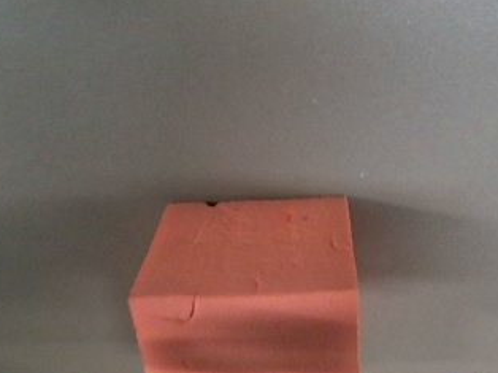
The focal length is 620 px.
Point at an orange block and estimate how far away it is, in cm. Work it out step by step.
Position in the image: (251, 329)
Opposite edges: (136, 338), (358, 328)
Apparent span = sqrt((358 - 136)^2 + (338 - 328)^2) = 222 px
Actual span: about 6.0 cm
Distance from the camera = focal length * actual span / apparent span = 620 * 6.0 / 222 = 16.8 cm
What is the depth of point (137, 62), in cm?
20.4
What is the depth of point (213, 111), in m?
0.211
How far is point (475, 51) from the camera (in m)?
0.203
